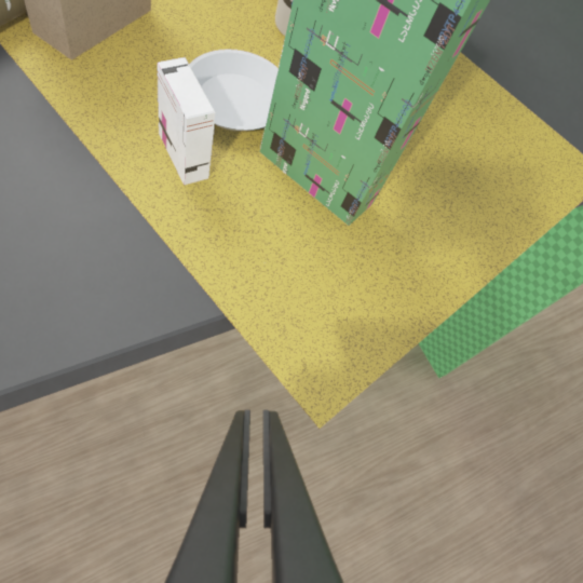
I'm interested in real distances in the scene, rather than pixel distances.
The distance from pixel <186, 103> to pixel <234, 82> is 11cm.
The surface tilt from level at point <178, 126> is 90°.
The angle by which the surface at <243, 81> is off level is 2°.
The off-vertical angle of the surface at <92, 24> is 0°.
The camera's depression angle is 60°.
